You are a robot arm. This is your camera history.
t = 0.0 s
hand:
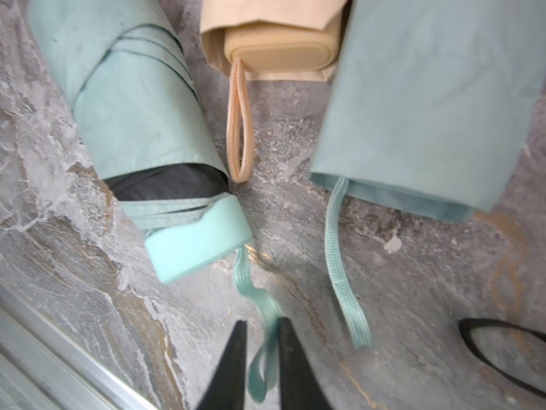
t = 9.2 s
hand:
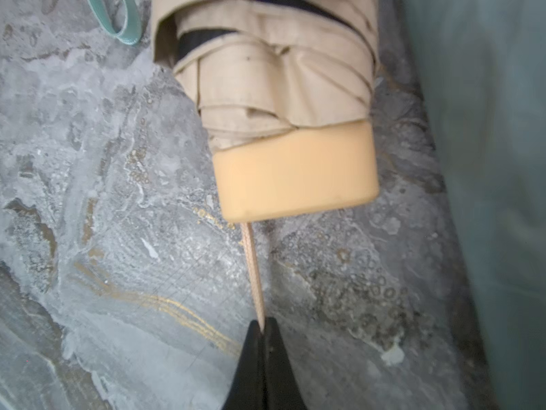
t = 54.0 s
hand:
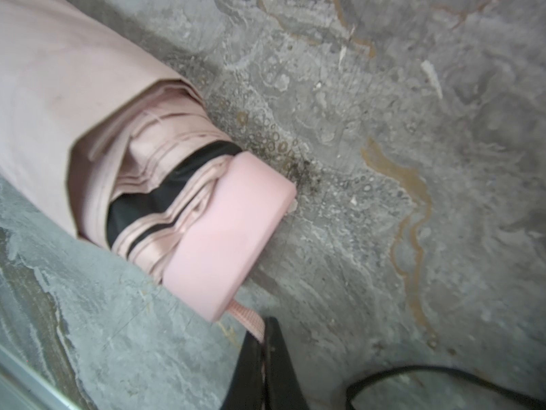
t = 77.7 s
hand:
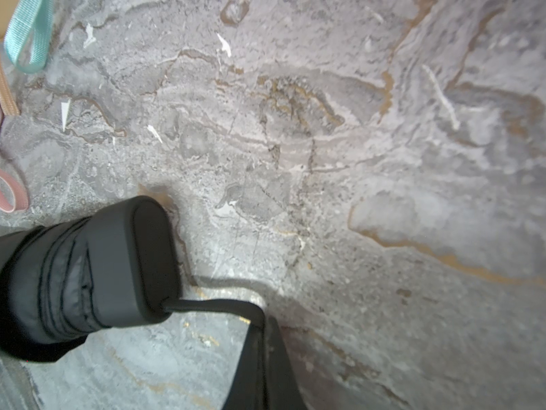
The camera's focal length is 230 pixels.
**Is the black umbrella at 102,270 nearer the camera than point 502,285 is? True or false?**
False

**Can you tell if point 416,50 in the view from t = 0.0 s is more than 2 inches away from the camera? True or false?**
True

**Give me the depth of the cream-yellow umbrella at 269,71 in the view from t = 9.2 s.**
The cream-yellow umbrella at 269,71 in the view from t = 9.2 s sits 2.4 inches from the camera.

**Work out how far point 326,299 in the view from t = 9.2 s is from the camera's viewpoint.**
Looking through the camera, point 326,299 in the view from t = 9.2 s is about 3.7 inches away.

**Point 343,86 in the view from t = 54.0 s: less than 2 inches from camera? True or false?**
False

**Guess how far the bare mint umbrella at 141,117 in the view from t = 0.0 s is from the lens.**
The distance from the camera to the bare mint umbrella at 141,117 in the view from t = 0.0 s is 3.9 inches.

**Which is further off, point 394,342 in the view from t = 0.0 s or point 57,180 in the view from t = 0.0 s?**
Of point 394,342 in the view from t = 0.0 s and point 57,180 in the view from t = 0.0 s, the one farther from the camera is point 57,180 in the view from t = 0.0 s.

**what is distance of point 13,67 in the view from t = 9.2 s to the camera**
The photo places point 13,67 in the view from t = 9.2 s at a depth of 4.9 inches.

